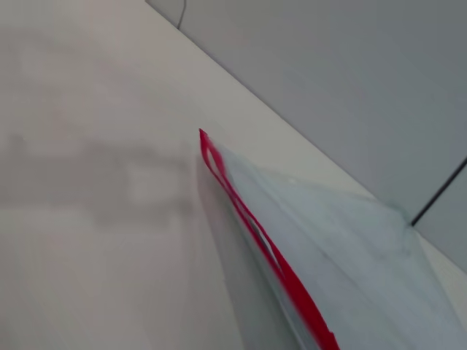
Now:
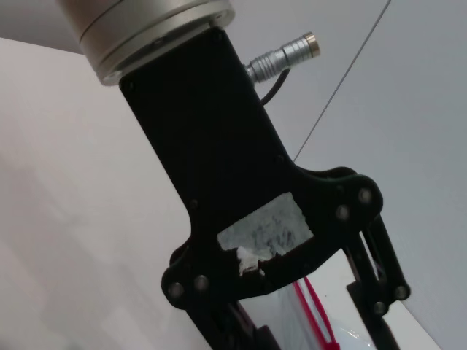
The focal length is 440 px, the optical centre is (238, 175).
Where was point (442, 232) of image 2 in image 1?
[340, 56]
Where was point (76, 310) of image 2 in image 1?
out of view
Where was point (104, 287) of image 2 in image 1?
out of view
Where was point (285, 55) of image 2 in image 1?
moved
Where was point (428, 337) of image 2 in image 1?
[338, 164]
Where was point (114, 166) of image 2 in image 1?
out of view
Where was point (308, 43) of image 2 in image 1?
moved
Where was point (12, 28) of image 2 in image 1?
out of view
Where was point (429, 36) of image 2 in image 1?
out of view
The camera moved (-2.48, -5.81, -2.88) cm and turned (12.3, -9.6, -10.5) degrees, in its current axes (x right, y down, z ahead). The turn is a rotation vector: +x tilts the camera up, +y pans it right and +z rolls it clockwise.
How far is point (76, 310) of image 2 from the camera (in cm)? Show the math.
Match in image 1: out of view, so can't triangulate
Depth ~ 31.7 cm
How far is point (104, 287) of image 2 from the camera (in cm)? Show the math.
Match in image 1: out of view, so can't triangulate
Depth ~ 34.3 cm
